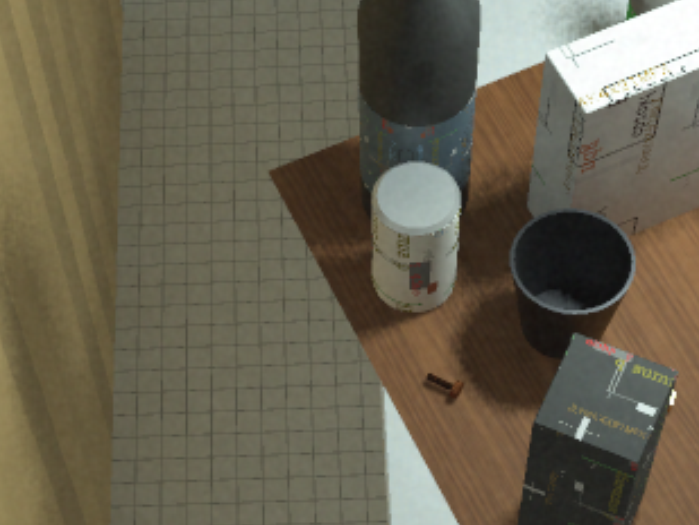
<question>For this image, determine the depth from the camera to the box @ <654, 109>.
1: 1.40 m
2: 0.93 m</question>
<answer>1: 1.40 m</answer>
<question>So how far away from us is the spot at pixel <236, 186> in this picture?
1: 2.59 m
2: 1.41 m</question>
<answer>1: 2.59 m</answer>
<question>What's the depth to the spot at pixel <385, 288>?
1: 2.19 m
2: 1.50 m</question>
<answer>2: 1.50 m</answer>
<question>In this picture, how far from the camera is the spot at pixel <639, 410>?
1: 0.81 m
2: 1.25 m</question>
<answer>2: 1.25 m</answer>
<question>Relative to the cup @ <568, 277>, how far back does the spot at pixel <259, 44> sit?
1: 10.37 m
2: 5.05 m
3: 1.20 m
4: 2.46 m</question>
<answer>3: 1.20 m</answer>
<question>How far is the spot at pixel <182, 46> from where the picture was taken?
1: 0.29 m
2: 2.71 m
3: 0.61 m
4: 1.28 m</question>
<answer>2: 2.71 m</answer>
